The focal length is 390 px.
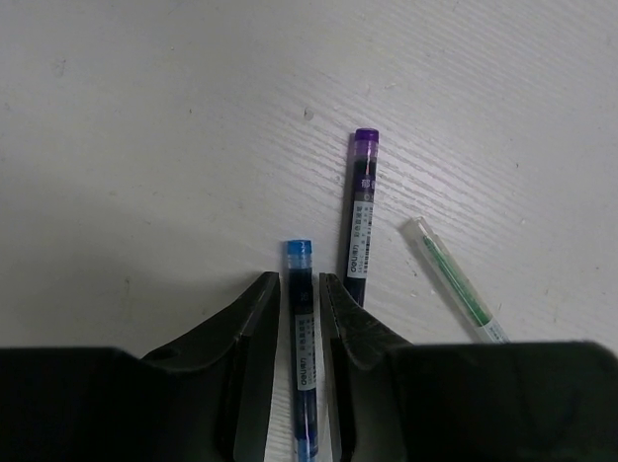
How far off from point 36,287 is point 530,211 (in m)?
0.202

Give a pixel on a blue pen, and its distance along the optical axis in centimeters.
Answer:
(300,326), 15.0 centimeters

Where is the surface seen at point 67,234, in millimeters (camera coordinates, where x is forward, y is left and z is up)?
(138, 86, -1)

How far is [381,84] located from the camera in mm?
157

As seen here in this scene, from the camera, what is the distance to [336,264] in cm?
15.6

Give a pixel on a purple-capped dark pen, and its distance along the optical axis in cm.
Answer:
(361, 218), 15.0 cm

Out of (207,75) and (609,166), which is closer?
(207,75)

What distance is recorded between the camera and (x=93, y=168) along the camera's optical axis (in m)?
0.139

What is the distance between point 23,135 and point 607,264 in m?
0.251

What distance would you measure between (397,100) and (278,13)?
57 mm

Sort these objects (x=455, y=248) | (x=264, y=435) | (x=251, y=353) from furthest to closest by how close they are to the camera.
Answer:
1. (x=455, y=248)
2. (x=264, y=435)
3. (x=251, y=353)

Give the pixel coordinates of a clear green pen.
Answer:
(456, 282)

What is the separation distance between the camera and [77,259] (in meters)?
0.139

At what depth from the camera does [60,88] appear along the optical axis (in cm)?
13.7

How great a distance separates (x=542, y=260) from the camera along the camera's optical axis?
0.174 meters

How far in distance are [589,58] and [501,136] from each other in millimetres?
58

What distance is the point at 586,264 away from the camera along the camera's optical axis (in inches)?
7.03

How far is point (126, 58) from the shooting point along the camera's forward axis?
0.140 metres

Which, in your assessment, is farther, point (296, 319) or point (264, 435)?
point (296, 319)

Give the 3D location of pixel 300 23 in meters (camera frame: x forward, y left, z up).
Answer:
(0.151, 0.003, 0.081)
